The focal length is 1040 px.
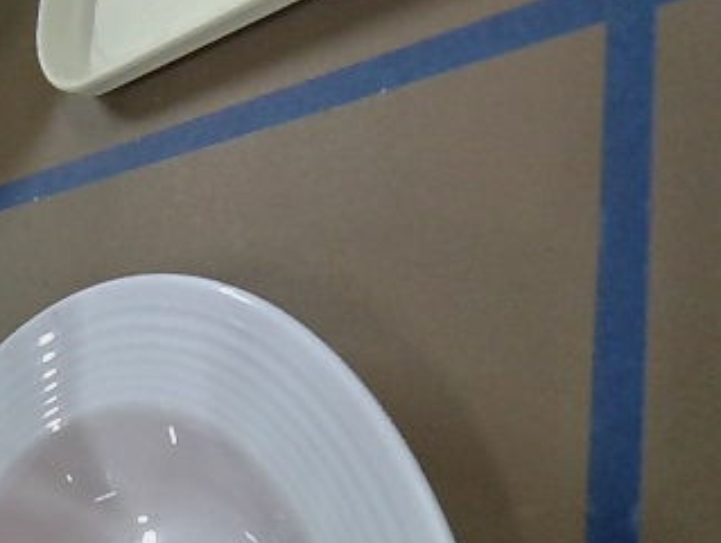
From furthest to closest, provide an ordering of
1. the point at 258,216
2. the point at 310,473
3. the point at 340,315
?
1. the point at 258,216
2. the point at 340,315
3. the point at 310,473

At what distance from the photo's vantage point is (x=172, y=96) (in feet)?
1.02

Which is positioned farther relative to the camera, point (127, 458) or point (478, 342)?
point (127, 458)

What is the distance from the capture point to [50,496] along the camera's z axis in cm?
26.0

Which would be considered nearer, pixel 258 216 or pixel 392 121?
pixel 392 121

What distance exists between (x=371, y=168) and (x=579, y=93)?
0.05 m

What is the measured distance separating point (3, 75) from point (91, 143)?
0.08 m

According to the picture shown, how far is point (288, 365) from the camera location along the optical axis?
0.20m

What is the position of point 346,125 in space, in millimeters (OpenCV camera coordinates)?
(-4, -35, 260)

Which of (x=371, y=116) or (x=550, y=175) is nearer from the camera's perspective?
(x=550, y=175)

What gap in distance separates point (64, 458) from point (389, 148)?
111 millimetres

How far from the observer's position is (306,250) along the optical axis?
0.26 m

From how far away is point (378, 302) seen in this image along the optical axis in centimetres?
23.7

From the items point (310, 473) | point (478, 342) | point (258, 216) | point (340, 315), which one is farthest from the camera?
point (258, 216)

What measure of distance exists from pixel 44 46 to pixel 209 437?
176 mm

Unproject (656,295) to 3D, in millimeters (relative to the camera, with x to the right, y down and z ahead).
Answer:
(53, 5, 195)

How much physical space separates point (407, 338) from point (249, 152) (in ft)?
0.26

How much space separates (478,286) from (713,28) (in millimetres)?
64

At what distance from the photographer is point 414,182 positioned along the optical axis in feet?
0.79

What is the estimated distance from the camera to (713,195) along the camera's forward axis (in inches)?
7.65

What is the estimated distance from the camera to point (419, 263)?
233 millimetres

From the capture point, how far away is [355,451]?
0.18 meters

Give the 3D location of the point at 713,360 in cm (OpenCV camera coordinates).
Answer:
(6.0, 1.6, 18.5)
